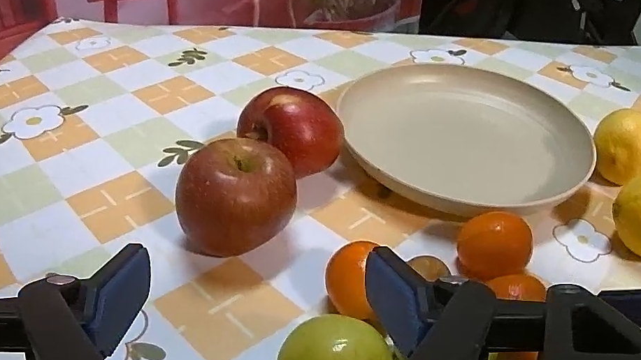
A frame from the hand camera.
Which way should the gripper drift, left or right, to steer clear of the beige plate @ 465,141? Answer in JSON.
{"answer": "left"}
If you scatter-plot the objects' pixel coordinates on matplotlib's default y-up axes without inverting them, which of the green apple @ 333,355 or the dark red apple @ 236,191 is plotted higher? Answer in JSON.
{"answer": "the green apple"}
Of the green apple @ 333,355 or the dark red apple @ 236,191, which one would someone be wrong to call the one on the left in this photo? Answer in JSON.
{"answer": "the green apple"}
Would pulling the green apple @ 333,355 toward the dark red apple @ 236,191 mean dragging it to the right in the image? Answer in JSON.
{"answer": "no"}
